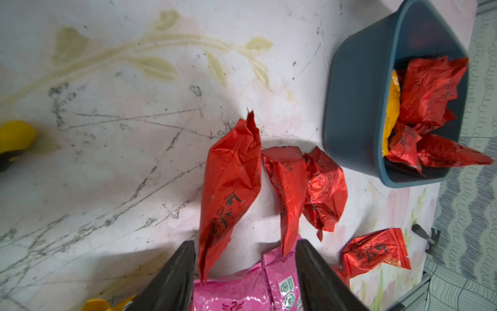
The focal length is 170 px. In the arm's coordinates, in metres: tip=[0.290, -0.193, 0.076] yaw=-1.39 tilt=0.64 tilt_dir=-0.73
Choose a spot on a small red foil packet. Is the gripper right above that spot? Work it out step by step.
Small red foil packet: pixel (440, 152)
Where the gripper would land: (208, 209)
Gap right in the image ≈ 0.308 m
Gap up in the image ≈ 0.033 m
Image right, in the arm's axes = (cos(yaw), sin(yaw)) = (cos(-1.39), sin(-1.39)) = (0.180, -0.984)
Image up, in the arm's axes = (-sin(yaw), cos(yaw)) = (0.984, 0.180)
Move = gap right × image right + gap up × image up = 0.308 × (0.180, -0.984) + 0.033 × (0.984, 0.180) = (0.088, -0.297) m
New position = tip + move = (0.290, -0.193) + (0.088, -0.297) = (0.378, -0.490) m
Length of the move = √(0.088² + (-0.297)²) = 0.310 m
Lined up (within 0.02 m)? 0.310 ≥ 0.02, so no
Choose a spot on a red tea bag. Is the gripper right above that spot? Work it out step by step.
Red tea bag: pixel (283, 160)
Where the gripper would land: (208, 209)
Gap right in the image ≈ 0.061 m
Gap up in the image ≈ 0.038 m
Image right, in the arm's axes = (cos(yaw), sin(yaw)) = (cos(-1.39), sin(-1.39)) = (0.180, -0.984)
Image up, in the arm's axes = (-sin(yaw), cos(yaw)) = (0.984, 0.180)
Move = gap right × image right + gap up × image up = 0.061 × (0.180, -0.984) + 0.038 × (0.984, 0.180) = (0.048, -0.053) m
New position = tip + move = (0.290, -0.193) + (0.048, -0.053) = (0.338, -0.246) m
Length of the move = √(0.048² + (-0.053)²) = 0.072 m
Lined up (within 0.02 m)? 0.072 ≥ 0.02, so no
